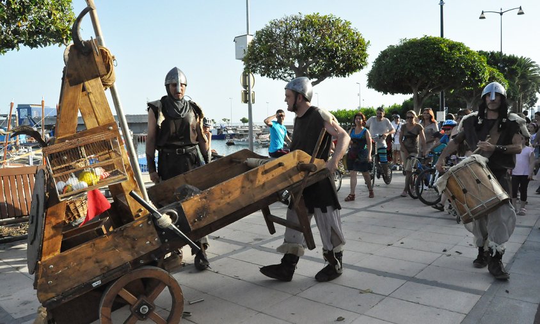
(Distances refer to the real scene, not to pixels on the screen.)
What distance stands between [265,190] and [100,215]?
158cm

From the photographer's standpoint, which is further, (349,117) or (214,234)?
(349,117)

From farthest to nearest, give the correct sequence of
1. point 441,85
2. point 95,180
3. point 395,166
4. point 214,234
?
point 441,85, point 395,166, point 214,234, point 95,180

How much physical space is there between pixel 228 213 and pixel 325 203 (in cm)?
128

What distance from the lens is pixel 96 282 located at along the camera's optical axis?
2.93 meters

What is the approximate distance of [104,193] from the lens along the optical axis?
8.55m

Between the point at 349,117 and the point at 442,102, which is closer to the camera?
the point at 442,102

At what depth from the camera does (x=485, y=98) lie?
185 inches

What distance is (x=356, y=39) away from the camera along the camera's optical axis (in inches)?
727

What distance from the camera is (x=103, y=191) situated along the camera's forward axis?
8.95m

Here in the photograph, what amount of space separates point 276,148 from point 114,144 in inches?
253

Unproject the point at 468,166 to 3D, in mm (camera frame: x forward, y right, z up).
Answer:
(4340, 1933, -41)

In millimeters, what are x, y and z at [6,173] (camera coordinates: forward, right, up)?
(6355, -3763, -160)

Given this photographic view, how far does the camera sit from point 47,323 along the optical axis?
3.01 metres

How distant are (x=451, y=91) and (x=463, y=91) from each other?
20885 mm

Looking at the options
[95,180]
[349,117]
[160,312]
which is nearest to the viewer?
[95,180]

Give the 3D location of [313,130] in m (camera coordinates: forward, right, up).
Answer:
(4.25, 0.41, 0.30)

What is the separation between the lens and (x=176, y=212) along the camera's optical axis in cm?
312

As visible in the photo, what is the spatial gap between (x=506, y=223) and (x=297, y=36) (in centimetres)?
1496

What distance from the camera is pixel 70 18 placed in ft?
23.6

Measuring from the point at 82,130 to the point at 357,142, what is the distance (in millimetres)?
7192

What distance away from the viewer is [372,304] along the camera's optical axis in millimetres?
3758

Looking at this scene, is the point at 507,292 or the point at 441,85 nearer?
the point at 507,292
